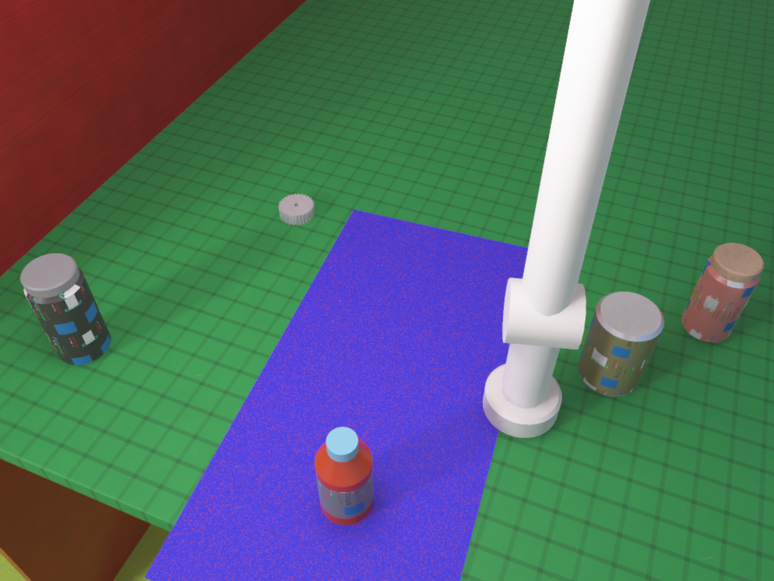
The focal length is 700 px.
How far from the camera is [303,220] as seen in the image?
1040 mm

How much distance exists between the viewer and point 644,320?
2.527 ft

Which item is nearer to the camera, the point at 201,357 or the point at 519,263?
the point at 201,357

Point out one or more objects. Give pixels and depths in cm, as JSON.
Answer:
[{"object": "can", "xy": [620, 343], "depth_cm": 76.3}, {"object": "jar", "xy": [65, 308], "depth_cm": 79.0}]

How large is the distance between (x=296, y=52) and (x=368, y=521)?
3.270 feet

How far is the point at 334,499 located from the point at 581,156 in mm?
392

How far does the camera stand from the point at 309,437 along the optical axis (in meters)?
0.793

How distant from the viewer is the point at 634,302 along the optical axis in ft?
2.589

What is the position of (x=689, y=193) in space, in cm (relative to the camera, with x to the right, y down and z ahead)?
(47.3, -15.2, 109.8)

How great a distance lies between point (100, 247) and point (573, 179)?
2.353 feet

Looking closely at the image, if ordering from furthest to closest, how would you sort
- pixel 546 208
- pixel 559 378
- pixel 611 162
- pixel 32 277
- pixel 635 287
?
pixel 611 162 → pixel 635 287 → pixel 559 378 → pixel 32 277 → pixel 546 208

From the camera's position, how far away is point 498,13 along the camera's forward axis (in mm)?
1524

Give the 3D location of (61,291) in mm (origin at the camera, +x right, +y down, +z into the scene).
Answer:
(-360, 1, 777)

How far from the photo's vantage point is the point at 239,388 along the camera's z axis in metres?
0.841

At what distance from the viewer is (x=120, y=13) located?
1.043 metres

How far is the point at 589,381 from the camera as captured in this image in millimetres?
832

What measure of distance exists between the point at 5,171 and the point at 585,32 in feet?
2.547

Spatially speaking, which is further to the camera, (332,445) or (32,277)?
(32,277)
